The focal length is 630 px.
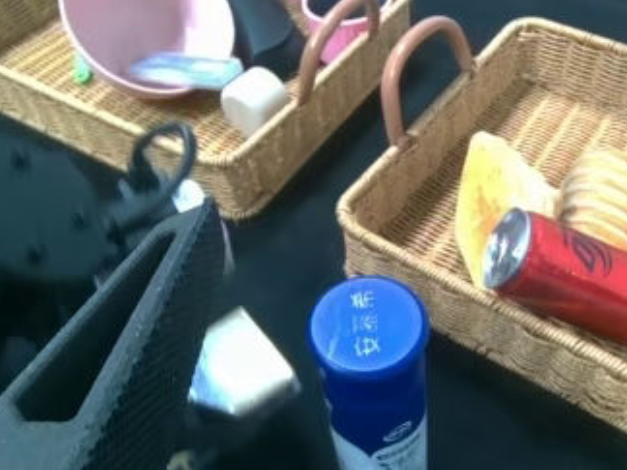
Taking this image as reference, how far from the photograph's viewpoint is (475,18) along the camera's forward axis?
67.6cm

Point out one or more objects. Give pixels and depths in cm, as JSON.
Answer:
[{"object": "blue bottle", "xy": [376, 385], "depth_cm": 24.6}]

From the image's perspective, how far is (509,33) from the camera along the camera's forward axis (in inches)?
21.77

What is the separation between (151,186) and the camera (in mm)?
298

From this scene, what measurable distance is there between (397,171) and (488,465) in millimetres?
224

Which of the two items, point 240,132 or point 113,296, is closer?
point 113,296

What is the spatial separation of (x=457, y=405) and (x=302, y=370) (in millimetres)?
108

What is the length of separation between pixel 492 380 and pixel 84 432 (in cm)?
36.7

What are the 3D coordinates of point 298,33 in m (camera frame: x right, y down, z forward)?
(-0.012, -0.203, 0.651)

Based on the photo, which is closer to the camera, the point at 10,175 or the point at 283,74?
the point at 10,175

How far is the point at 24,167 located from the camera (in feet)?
0.779

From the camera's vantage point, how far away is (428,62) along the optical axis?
25.20 inches

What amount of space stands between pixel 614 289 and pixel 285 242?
25.8cm

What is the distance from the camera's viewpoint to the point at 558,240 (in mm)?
350

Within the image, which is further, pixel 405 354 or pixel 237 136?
pixel 237 136

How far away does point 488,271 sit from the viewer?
0.372m

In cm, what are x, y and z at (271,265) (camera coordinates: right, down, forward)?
(-3.0, 2.4, 50.0)

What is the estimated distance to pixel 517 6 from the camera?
68.1 centimetres
